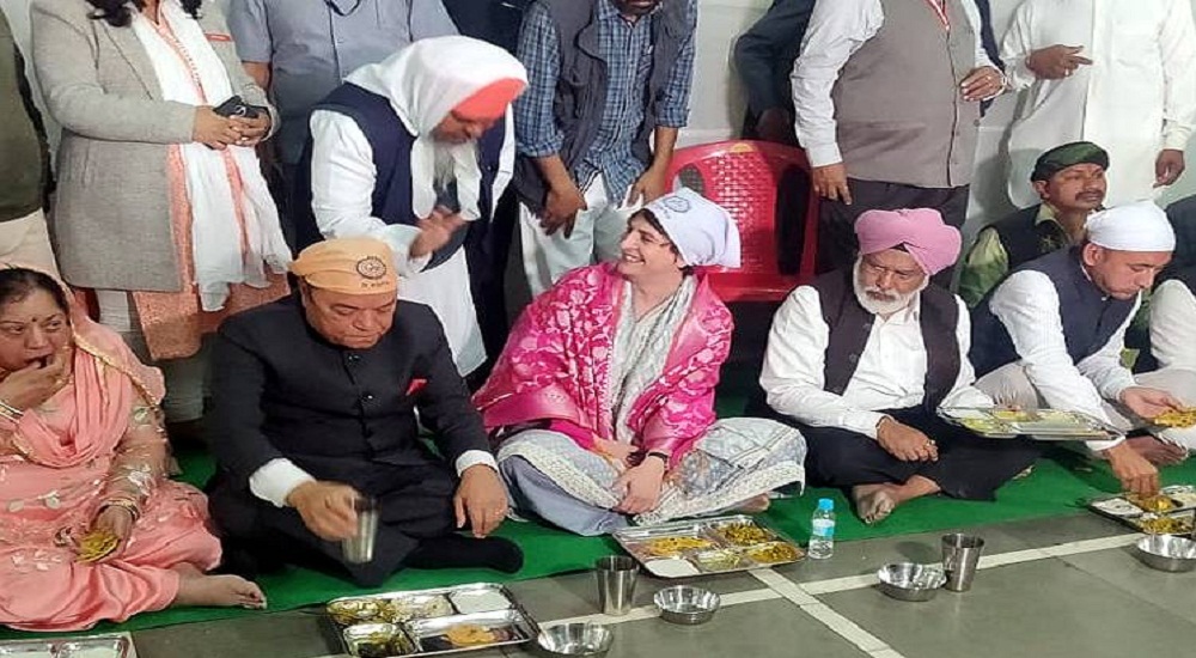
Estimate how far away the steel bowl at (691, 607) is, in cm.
292.2
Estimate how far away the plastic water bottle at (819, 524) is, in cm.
332.2
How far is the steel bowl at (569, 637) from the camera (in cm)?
272.7
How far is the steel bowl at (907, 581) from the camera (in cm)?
313.3
